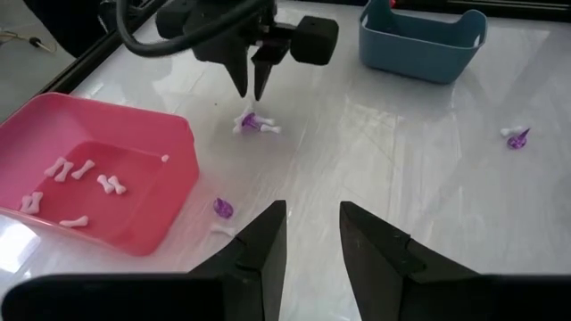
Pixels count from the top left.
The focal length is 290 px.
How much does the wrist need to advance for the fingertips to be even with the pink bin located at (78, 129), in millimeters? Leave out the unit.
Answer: 230
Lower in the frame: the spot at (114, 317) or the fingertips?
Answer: The spot at (114, 317)
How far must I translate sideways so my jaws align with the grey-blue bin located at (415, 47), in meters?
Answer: 0.145 to the right
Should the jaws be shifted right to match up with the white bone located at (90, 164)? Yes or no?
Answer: No
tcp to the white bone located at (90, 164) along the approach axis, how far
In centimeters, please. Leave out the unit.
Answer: 20.1
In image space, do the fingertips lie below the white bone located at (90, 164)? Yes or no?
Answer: Yes
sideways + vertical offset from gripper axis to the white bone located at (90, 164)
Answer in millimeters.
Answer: 230 to the left, 55 down
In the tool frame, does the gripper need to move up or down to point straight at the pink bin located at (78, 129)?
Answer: down
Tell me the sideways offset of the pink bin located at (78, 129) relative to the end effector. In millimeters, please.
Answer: 256 to the left
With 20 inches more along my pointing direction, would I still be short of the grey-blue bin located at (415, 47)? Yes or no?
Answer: No
